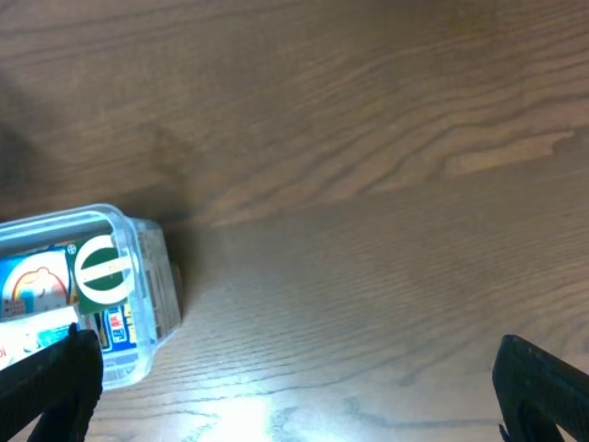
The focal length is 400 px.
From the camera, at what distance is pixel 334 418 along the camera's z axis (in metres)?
0.368

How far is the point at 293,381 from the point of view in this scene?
372mm

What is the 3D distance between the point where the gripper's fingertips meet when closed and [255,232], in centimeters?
28.5

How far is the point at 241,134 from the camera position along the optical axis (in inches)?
14.92

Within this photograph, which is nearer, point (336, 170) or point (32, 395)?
point (32, 395)

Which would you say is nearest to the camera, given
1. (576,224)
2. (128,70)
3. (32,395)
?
(32,395)

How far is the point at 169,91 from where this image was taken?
0.386m

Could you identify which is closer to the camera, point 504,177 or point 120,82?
point 504,177

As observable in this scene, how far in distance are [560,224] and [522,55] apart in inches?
6.10

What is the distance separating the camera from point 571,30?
1.151ft

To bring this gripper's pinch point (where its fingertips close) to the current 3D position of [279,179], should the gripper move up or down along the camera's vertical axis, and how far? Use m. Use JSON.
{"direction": "up", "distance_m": 0.073}

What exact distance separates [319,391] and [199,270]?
0.523 ft

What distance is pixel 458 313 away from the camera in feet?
1.175

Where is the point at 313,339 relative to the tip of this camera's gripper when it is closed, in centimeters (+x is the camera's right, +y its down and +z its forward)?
(1.7, 7.6, 27.6)

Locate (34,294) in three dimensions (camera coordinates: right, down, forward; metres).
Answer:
(-0.218, 0.061, 0.334)

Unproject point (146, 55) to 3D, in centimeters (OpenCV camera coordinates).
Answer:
(-14.5, -16.2, 38.9)

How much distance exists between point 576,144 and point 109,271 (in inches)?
16.38

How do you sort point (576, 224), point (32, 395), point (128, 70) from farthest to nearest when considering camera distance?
point (128, 70), point (576, 224), point (32, 395)

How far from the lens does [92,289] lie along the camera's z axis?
324 mm

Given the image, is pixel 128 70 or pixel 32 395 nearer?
pixel 32 395

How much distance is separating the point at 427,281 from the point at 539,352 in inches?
11.40

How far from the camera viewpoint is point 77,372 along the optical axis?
0.086 meters

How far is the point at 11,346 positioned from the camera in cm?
31.4

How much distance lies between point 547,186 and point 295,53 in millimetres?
260

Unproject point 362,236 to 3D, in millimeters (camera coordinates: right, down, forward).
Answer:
(63, 14, 367)

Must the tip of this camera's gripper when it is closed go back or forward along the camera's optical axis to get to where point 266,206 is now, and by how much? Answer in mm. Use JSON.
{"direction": "forward", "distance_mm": 281}

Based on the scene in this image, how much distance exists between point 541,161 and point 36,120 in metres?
0.486
